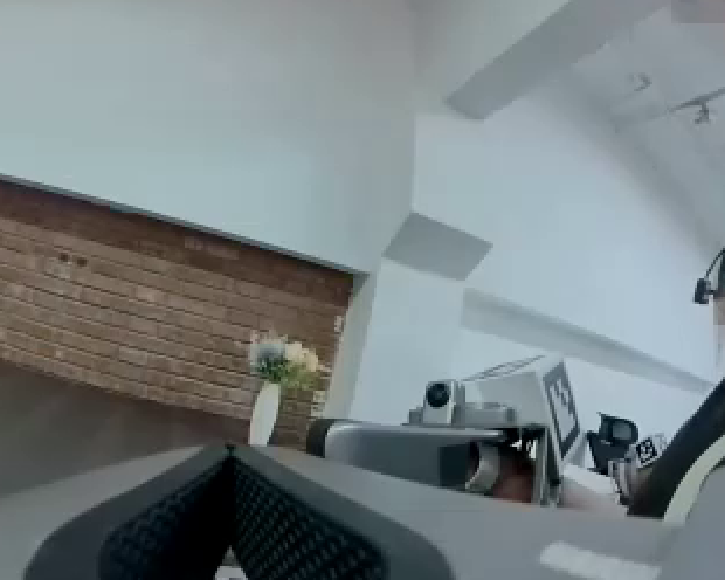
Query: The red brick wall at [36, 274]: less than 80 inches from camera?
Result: yes
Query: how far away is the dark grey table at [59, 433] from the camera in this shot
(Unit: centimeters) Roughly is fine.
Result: 57
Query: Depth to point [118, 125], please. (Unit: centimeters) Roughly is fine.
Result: 90
